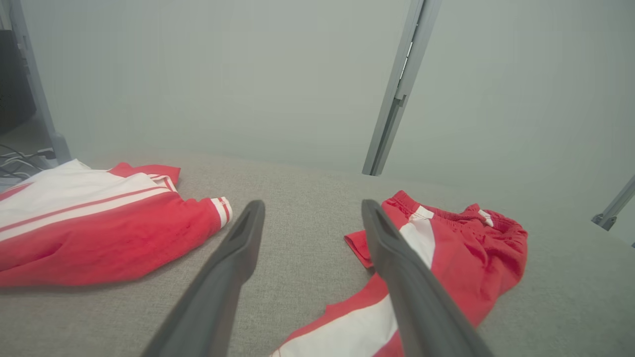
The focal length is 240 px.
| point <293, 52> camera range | 0.626 m. |
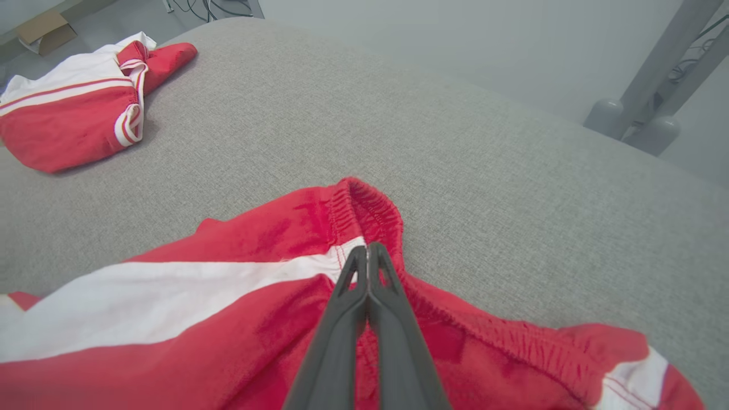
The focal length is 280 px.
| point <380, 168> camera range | 0.194 m. |
